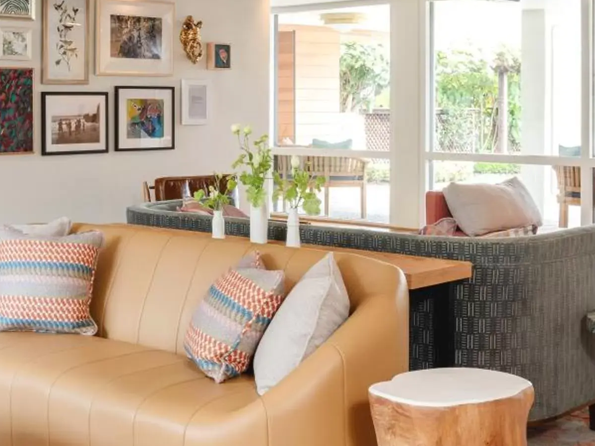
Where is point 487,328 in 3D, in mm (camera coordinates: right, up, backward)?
(717, -406, -4558)

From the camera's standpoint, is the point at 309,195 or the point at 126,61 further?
the point at 126,61

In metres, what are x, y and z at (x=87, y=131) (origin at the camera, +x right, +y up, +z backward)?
(-1.43, 0.63, -7.82)

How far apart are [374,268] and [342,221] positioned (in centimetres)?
809

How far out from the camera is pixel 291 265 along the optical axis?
409 centimetres

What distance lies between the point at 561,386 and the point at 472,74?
7029mm

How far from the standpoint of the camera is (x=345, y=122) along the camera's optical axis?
12.0m

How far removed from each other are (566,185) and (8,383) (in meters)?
7.99

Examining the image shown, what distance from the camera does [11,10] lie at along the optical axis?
725 centimetres

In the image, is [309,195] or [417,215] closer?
[309,195]

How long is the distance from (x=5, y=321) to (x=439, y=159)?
25.1ft

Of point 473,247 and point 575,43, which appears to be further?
point 575,43

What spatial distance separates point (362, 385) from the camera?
3.51 m

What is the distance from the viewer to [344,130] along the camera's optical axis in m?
12.0

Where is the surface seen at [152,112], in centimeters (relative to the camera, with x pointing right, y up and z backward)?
(-104, 79, -827)

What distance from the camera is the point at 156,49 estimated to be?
8235 mm

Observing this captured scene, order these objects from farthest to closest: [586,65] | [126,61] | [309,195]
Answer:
[586,65] → [126,61] → [309,195]

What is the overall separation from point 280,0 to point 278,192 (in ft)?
24.8

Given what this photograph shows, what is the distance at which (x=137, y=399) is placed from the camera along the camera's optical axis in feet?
11.8

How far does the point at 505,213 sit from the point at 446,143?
505cm

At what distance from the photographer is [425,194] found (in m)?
11.2

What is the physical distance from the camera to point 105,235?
4.82 meters

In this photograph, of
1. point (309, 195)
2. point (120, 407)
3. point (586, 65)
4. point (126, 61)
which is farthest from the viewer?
point (586, 65)
